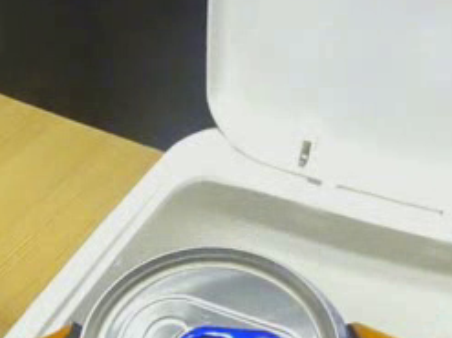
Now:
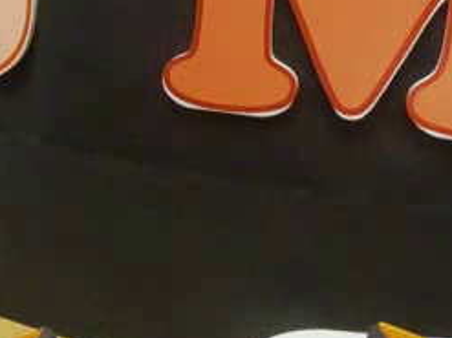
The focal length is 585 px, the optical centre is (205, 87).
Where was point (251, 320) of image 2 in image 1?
hidden
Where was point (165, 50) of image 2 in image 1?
out of view
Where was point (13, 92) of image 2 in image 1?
out of view
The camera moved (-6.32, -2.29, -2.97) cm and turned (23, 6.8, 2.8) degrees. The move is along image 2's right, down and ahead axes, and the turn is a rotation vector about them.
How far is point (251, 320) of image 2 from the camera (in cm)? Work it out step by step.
Match in image 1: hidden, so can't triangulate
Estimated depth ≈ 52.0 cm
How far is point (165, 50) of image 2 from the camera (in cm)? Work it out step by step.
Match in image 1: out of view, so can't triangulate
Estimated depth ≈ 46.5 cm
